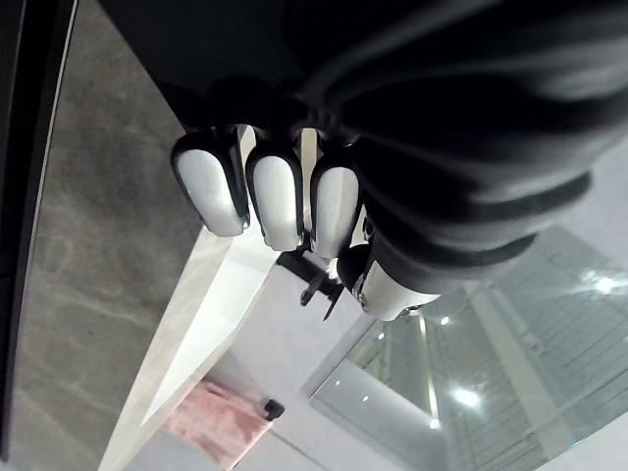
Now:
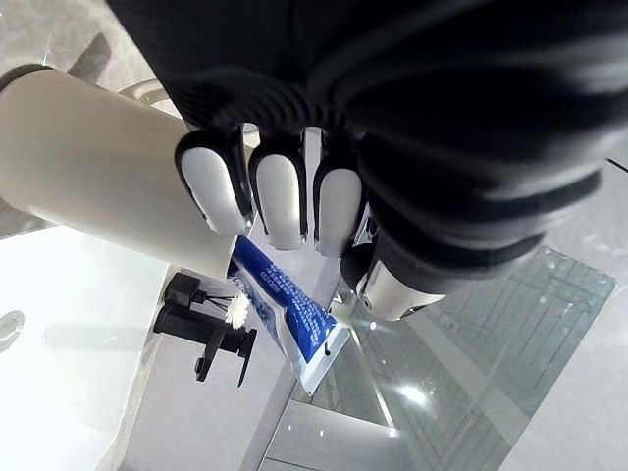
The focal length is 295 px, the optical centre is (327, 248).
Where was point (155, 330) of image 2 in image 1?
[278, 262]
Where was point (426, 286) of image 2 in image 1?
on the gripper
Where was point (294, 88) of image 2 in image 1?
on the gripper
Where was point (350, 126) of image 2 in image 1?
on the gripper
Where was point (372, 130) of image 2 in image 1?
on the gripper
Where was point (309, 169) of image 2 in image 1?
on the gripper
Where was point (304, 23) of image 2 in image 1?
on the gripper
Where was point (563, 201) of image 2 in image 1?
on the gripper
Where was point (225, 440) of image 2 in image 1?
[299, 358]
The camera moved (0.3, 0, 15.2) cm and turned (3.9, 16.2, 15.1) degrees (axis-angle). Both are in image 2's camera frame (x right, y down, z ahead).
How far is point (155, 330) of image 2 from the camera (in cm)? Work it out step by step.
Same point in image 1: (278, 262)
Lens distortion: small
With the camera's turn undone = (278, 262) rotated by (-3.9, -16.2, -15.1) degrees = (195, 310)
Parallax in x = 195 − 155 = 40 px
Pixels from centre = 195 − 327 = -132 px
Depth = (focal length × move right − pixels from centre × move ahead) ÷ parallax = (295 × 0.3 − (-132) × 15.2) ÷ 40 = (88.5 − (-2006.4)) ÷ 40 = 2094.9 ÷ 40 = 52.4 cm
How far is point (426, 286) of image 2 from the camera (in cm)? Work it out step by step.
Same point in image 1: it moves with the camera, so can't triangulate
Depth by eye ≈ 7.9 cm
